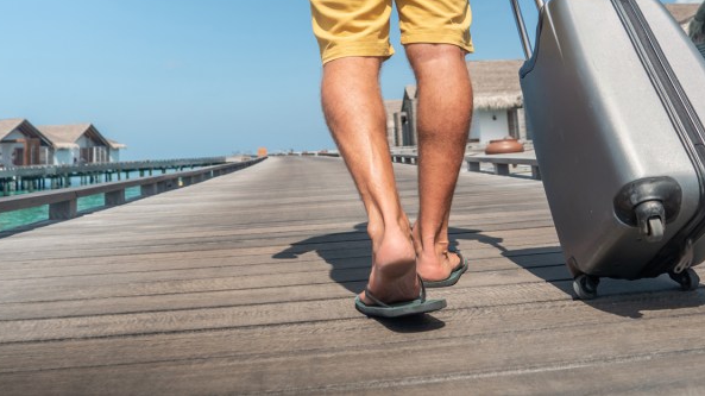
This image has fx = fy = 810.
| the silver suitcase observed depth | 1.6 meters |
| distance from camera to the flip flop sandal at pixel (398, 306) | 1.6 meters |
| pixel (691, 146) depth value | 1.6 meters |
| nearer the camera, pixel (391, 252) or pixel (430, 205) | Pixel (391, 252) |
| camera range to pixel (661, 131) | 1.6 meters |
